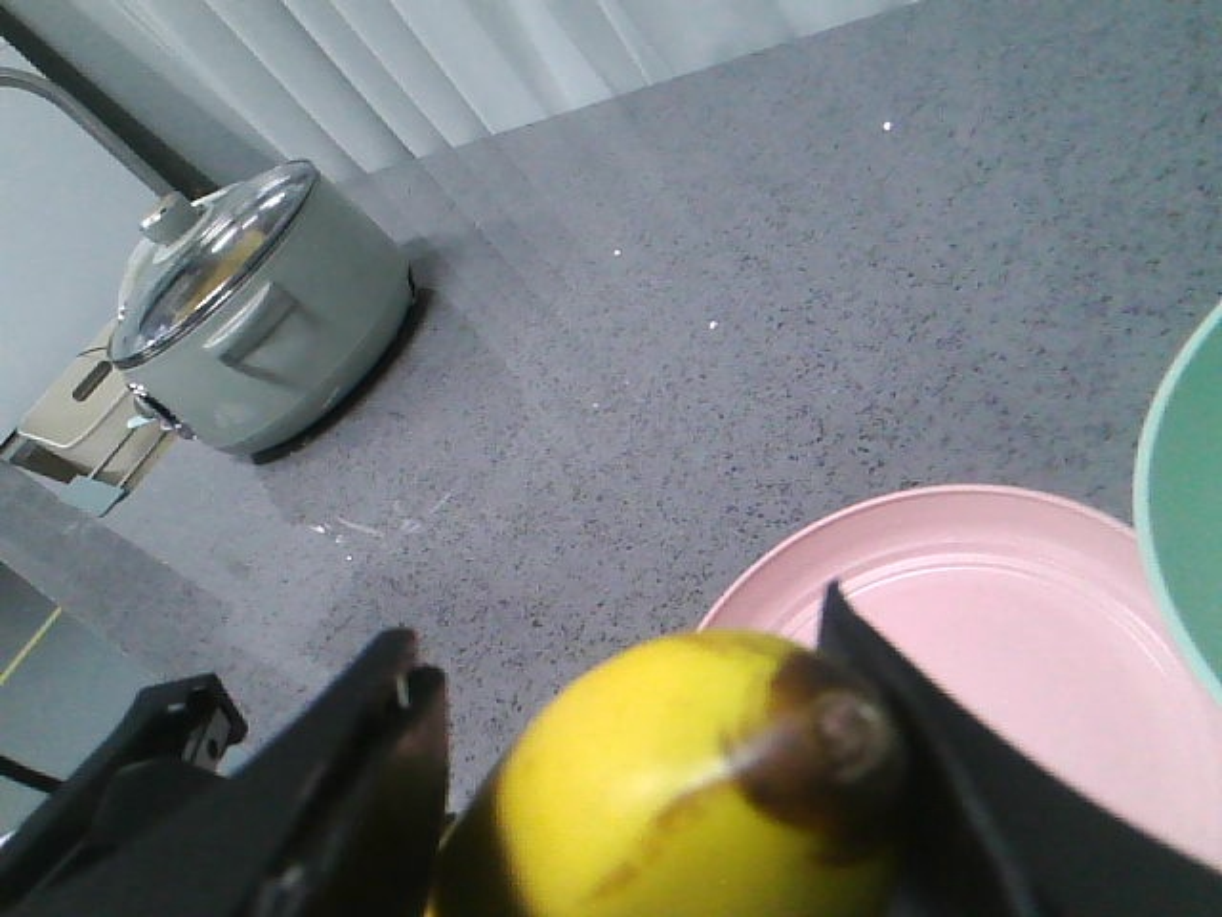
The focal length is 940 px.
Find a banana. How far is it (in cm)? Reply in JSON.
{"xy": [715, 774], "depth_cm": 8.0}
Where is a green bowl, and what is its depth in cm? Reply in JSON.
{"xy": [1177, 478], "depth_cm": 23.7}
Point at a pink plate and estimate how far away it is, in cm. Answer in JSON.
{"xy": [1012, 591], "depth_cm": 33.4}
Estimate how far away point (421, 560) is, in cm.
58.7
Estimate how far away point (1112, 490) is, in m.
0.344
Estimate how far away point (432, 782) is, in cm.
10.9
